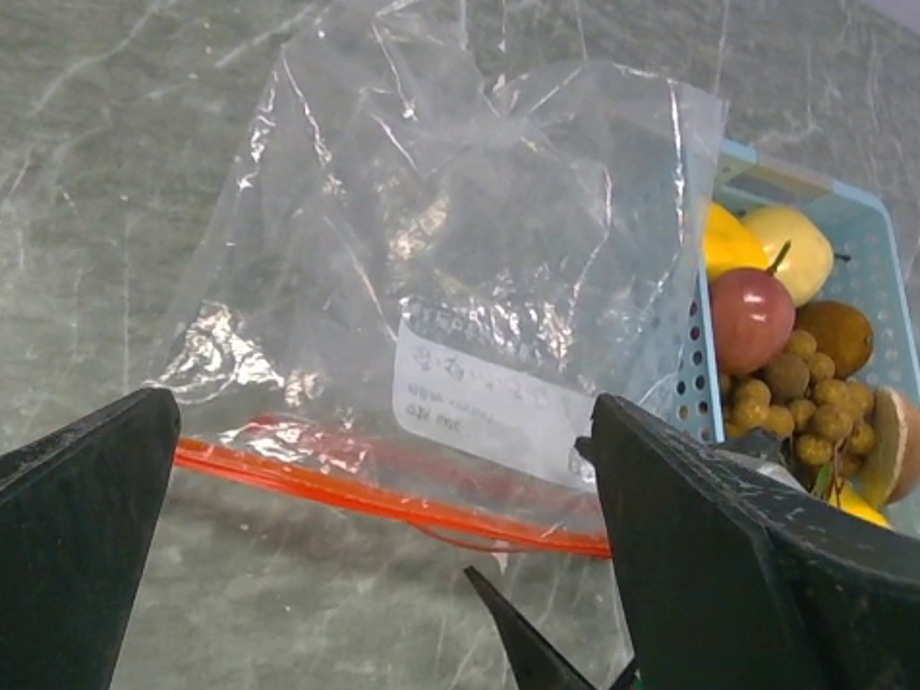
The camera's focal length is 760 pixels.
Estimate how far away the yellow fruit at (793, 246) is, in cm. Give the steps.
Physical size: about 6.6 cm
Edge pixels: (764, 206), (821, 285)
Size in the image = sqrt((821 - 764)^2 + (285 - 206)^2) = 97 px
Depth = focal length * physical size / size in the image = 760 * 6.6 / 97 = 51.7 cm
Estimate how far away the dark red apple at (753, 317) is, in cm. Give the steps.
Physical size: about 5.7 cm
Edge pixels: (749, 270), (758, 368)
Size in the image = sqrt((758 - 749)^2 + (368 - 270)^2) = 98 px
Depth = focal length * physical size / size in the image = 760 * 5.7 / 98 = 44.2 cm
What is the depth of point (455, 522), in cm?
34.2
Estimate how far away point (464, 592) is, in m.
0.409
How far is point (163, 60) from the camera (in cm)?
40.7
